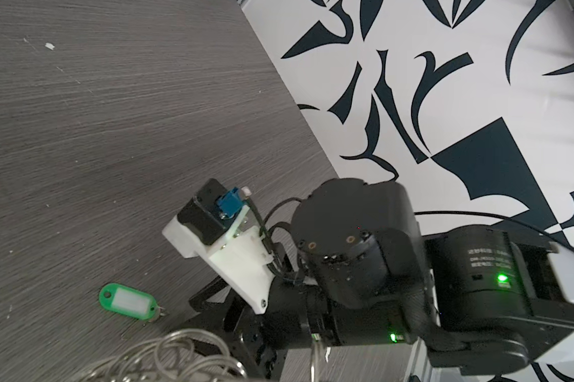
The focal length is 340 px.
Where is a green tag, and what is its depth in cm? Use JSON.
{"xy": [121, 299], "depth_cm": 29.3}
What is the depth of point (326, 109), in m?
0.724
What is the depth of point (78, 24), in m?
0.377
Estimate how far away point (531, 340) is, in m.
0.199
